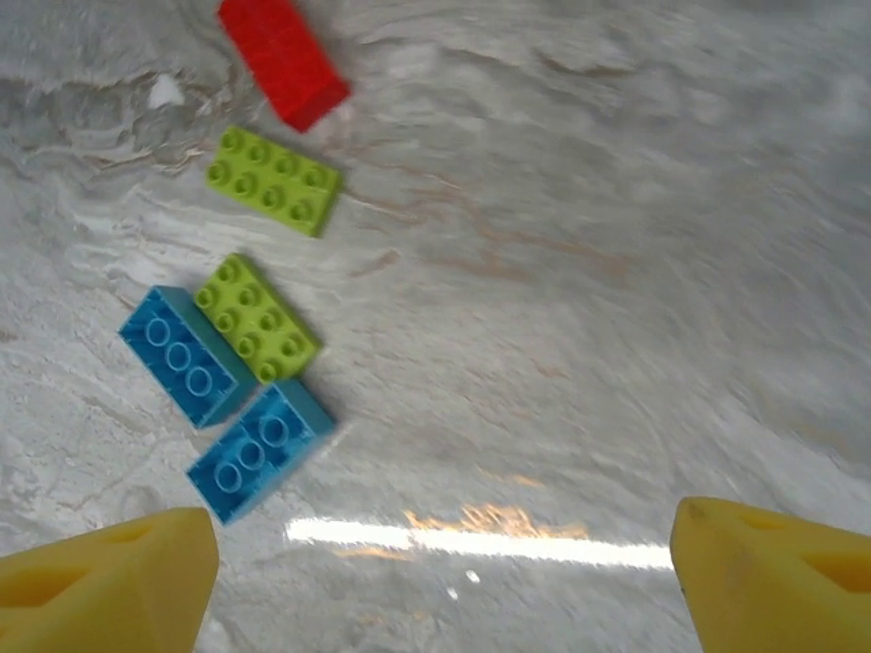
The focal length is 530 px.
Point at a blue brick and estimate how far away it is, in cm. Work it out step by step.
Position in the image: (192, 361)
Edge pixels: (143, 300), (233, 411)
Size in pixels = sqrt((233 - 143)^2 + (411 - 300)^2) = 143 px
Real size: about 6.8 cm
Distance = focal length * real size / size in pixels = 530 * 6.8 / 143 = 25.2 cm
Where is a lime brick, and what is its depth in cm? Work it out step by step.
Position in the image: (264, 176)
Edge pixels: (259, 211), (287, 148)
Size in pixels = sqrt((287 - 259)^2 + (211 - 148)^2) = 69 px
Real size: about 3.1 cm
Distance = focal length * real size / size in pixels = 530 * 3.1 / 69 = 23.8 cm
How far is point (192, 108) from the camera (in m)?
0.267
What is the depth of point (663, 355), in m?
0.208
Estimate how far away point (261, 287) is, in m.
0.245
